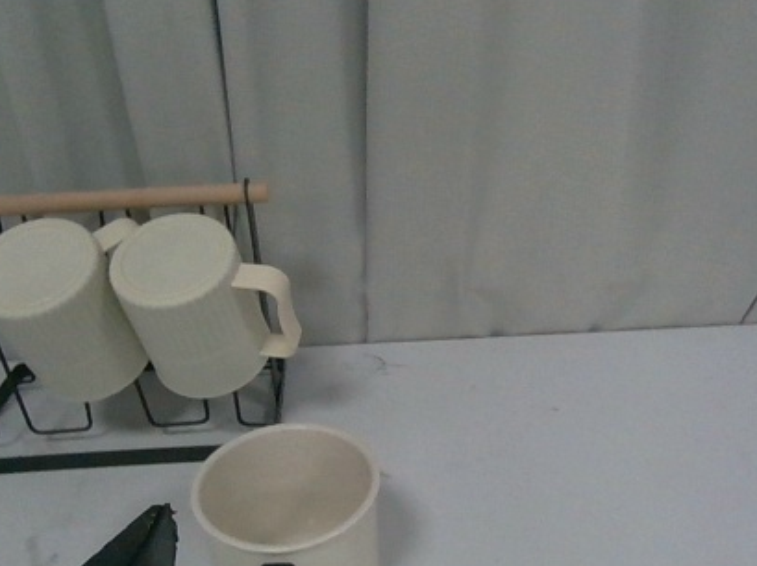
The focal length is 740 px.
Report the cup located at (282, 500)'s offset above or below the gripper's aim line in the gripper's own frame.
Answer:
22.9 cm down
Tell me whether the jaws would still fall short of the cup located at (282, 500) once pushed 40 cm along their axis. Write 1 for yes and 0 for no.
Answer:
0
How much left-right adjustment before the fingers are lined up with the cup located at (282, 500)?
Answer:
7.1 cm to the left
